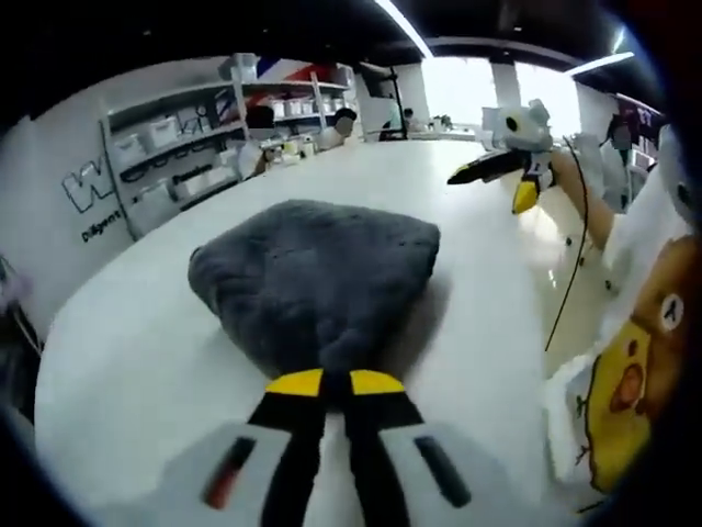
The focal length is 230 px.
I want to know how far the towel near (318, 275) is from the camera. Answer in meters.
0.16 m
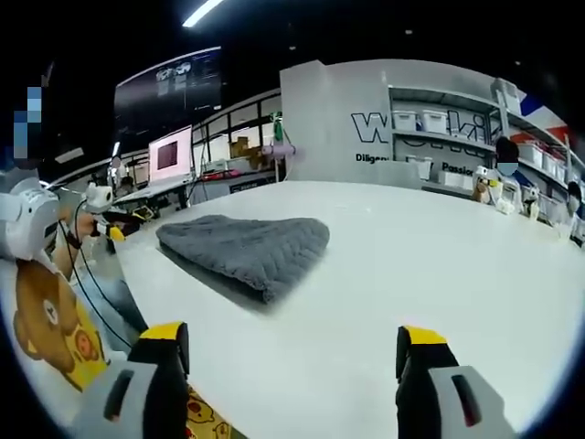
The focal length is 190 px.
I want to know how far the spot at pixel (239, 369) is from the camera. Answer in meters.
0.14 m
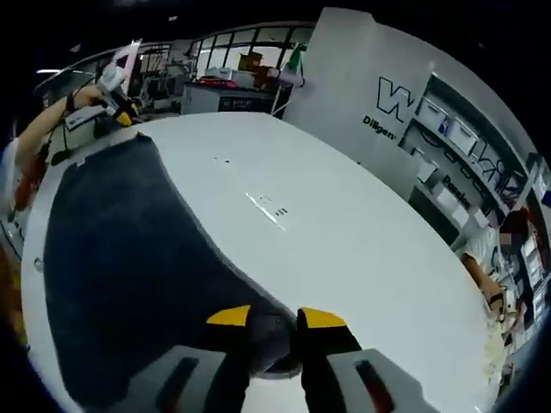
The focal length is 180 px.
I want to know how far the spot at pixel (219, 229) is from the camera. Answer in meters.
0.28 m
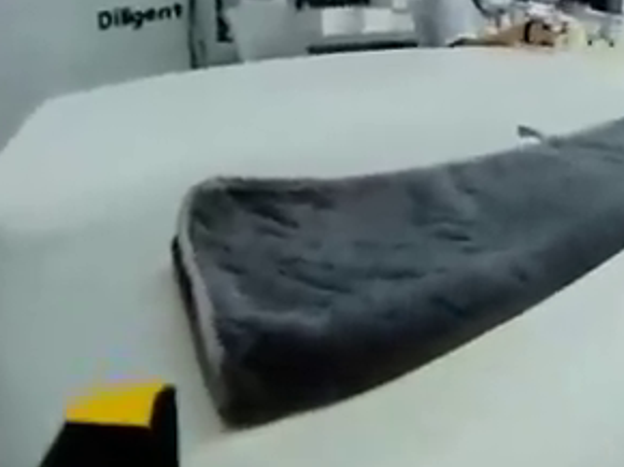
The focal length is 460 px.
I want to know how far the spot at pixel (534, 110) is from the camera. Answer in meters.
0.59 m
